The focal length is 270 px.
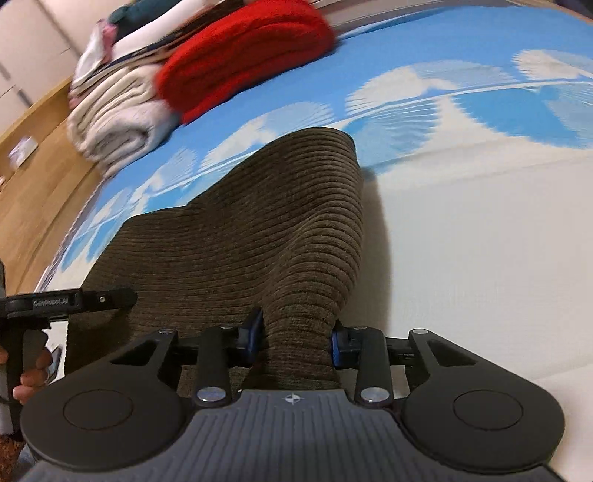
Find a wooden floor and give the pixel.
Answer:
(41, 148)

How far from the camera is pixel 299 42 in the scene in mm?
638

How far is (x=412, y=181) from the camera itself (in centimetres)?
23.8

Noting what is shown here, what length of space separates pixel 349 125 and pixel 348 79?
0.644ft

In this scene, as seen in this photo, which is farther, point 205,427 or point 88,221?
point 88,221

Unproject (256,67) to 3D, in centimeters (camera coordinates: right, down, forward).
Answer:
(-11.0, -55.5, 72.4)

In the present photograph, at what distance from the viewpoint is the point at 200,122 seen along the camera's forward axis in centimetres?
79.0

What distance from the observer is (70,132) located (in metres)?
0.96

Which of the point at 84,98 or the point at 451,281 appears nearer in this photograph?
the point at 451,281

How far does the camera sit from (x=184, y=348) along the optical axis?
85 millimetres

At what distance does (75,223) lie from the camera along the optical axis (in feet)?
3.32

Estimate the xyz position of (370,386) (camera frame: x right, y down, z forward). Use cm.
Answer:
(1.9, 3.4, 6.0)

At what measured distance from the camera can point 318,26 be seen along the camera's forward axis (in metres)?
0.62

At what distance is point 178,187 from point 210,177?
0.10m

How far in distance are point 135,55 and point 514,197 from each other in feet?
3.90

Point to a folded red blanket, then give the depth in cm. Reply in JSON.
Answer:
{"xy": [244, 51], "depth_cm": 66.6}

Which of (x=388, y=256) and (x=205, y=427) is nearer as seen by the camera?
(x=205, y=427)

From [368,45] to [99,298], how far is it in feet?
2.62

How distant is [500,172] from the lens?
0.626ft
